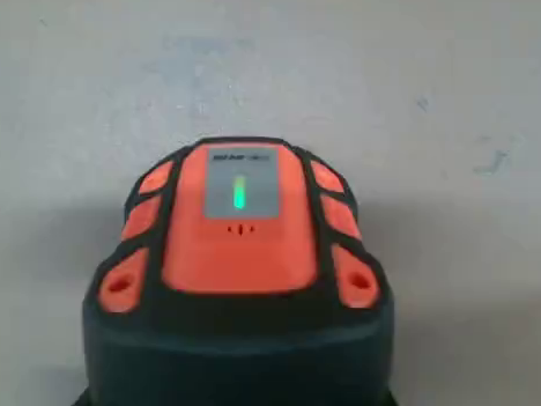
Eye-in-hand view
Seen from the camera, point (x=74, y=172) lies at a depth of 16.8 cm.
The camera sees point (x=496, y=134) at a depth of 17.5 cm.
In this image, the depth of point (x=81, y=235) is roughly 16.9 cm.
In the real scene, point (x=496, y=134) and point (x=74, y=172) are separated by 16.2 cm, point to point.
